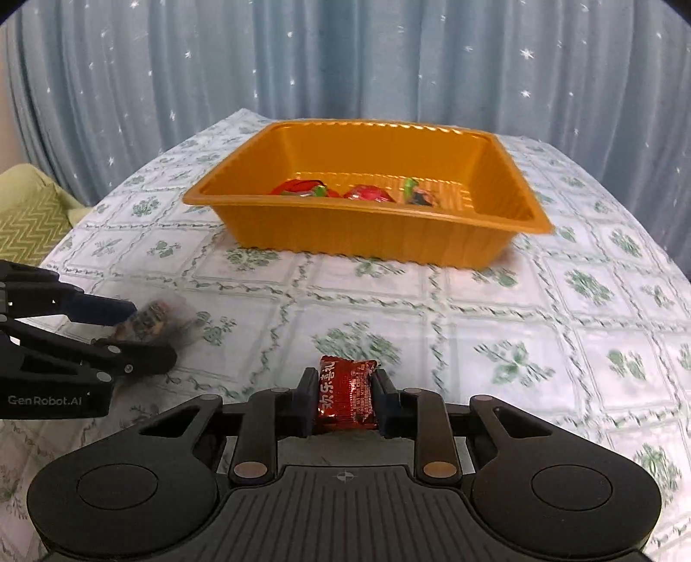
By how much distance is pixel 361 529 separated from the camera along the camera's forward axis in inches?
1.65

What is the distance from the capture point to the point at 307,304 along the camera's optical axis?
22.2 centimetres

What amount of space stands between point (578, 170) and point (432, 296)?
496mm

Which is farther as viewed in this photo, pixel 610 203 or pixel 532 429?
pixel 610 203

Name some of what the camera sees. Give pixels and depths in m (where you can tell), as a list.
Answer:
- floral tablecloth (518, 302): 0.217 m
- green cushion (26, 215)
- red snack packet (345, 394): 0.127 m

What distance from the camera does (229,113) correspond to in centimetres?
70.6

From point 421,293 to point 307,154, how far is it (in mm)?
245

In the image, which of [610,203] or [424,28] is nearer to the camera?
[610,203]

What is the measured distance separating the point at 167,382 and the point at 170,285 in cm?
9.9

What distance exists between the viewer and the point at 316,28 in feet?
1.815

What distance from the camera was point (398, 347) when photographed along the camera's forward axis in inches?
7.60

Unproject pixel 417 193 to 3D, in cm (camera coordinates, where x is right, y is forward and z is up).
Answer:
(6.6, 27.7, 9.5)

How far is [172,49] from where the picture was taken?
57.1 cm

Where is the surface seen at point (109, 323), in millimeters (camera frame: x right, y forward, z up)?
(-159, 175, -17)

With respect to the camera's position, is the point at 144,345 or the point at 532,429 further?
the point at 144,345

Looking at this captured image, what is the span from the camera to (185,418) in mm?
76

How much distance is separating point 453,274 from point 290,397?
0.606ft

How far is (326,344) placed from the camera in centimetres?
19.6
